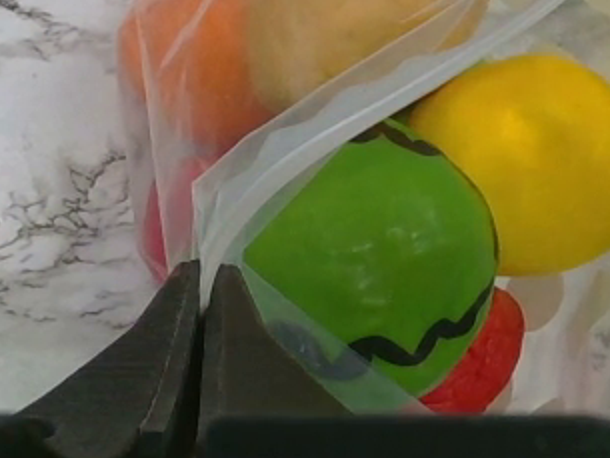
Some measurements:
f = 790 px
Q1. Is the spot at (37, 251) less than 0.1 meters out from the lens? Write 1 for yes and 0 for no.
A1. 0

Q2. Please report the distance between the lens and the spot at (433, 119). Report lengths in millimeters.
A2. 244 millimeters

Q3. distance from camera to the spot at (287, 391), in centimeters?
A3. 8.7 centimeters

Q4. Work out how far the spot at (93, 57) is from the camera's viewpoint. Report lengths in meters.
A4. 0.312 meters

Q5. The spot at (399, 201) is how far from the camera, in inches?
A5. 7.4 inches

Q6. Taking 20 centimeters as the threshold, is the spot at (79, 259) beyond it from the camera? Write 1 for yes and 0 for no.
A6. 1

